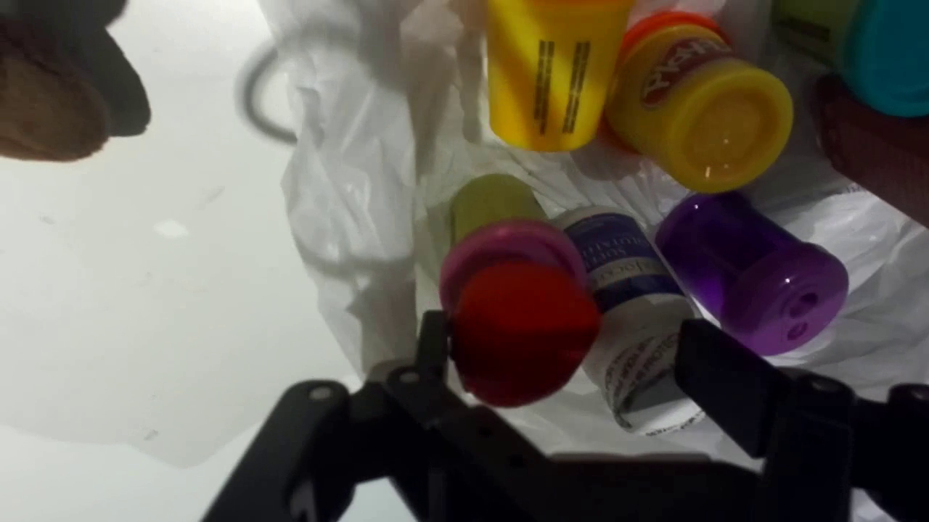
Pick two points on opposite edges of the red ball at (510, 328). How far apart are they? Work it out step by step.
True size: about 3.8 cm
Edge pixels: (460, 297), (576, 369)
Size in pixels = sqrt((576 - 460)^2 + (369 - 297)^2) = 137 px
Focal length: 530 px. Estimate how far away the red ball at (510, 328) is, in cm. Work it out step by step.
Distance from the camera = focal length * true size / size in pixels = 530 * 3.8 / 137 = 14.7 cm
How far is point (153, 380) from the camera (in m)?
0.27
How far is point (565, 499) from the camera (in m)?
0.07
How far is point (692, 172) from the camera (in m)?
0.16
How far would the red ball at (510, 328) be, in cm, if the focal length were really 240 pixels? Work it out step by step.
Distance from the camera = focal length * true size / size in pixels = 240 * 3.8 / 137 = 6.7 cm
